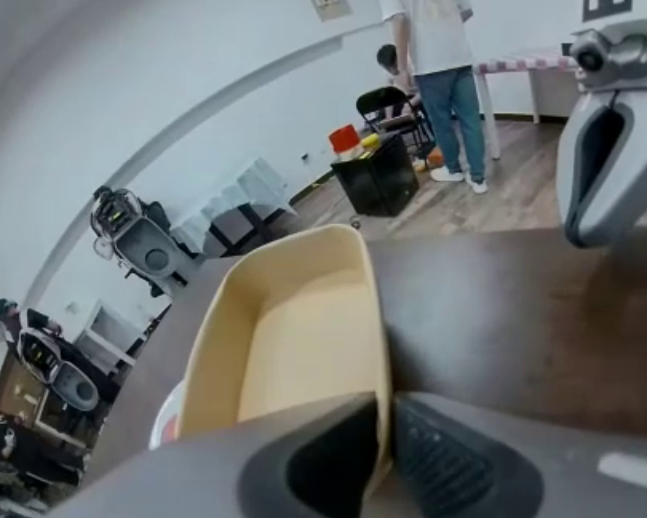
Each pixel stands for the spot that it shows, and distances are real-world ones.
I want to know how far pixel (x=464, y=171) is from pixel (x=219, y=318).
203.2 centimetres

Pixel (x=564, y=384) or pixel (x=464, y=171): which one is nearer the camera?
Pixel (x=564, y=384)

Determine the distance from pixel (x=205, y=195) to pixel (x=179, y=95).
104.7 centimetres

